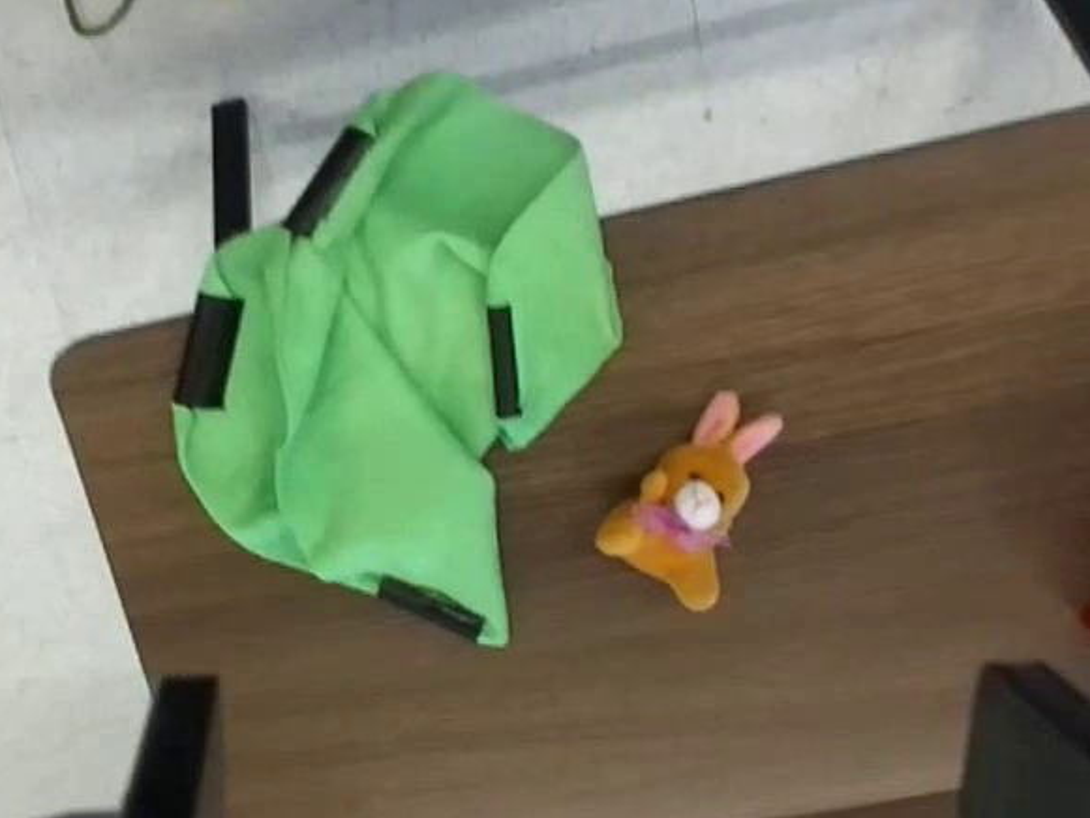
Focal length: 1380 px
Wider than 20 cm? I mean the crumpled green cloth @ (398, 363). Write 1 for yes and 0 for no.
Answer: 0
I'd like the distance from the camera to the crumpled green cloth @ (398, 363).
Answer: 573 mm
